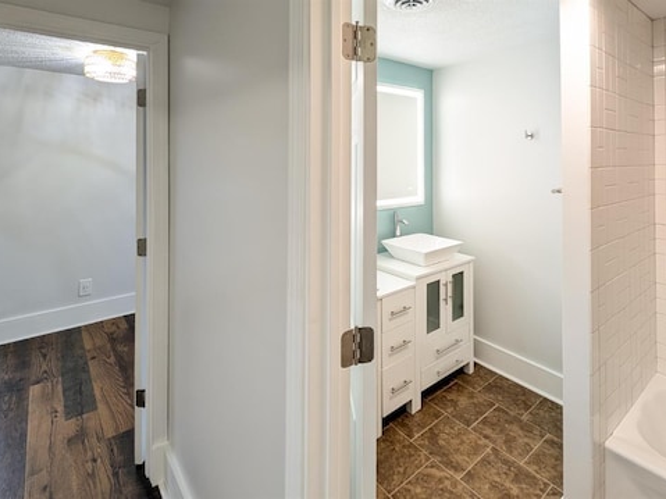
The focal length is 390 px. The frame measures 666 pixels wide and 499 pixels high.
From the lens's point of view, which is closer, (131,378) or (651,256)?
(651,256)

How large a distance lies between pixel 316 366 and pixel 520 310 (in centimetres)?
229

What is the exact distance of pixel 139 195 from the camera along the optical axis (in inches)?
78.0

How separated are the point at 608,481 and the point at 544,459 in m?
0.49

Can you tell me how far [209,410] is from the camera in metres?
1.42

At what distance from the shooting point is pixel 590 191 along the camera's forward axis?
1.35 meters

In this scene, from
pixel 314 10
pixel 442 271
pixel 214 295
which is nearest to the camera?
pixel 314 10

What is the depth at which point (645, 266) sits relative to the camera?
5.73ft

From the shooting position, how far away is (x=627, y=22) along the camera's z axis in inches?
60.9

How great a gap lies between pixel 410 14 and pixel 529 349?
7.30 feet

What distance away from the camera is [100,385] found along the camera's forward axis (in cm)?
297

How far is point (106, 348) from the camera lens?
3590mm

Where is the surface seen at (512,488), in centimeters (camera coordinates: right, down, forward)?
(85, 113, 178)

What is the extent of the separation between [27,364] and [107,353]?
0.53 meters

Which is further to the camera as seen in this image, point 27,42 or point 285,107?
point 27,42

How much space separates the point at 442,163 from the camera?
3106mm

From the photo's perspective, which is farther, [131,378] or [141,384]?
[131,378]

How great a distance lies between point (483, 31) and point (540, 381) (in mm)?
2249

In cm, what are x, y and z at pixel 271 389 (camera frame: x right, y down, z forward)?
(-14, 34, 97)

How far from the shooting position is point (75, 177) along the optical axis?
392 cm

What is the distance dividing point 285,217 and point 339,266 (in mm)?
166

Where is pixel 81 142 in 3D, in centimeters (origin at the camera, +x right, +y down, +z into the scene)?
(-230, -99, 390)

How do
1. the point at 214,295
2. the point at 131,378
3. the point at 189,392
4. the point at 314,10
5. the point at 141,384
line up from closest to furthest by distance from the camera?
the point at 314,10
the point at 214,295
the point at 189,392
the point at 141,384
the point at 131,378
